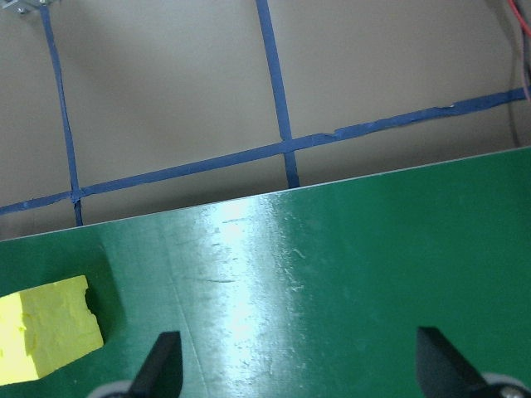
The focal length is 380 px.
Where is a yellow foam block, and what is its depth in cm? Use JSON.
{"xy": [48, 327], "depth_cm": 28.0}
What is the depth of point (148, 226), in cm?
29.5
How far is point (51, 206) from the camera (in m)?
0.425
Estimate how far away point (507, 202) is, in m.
0.212
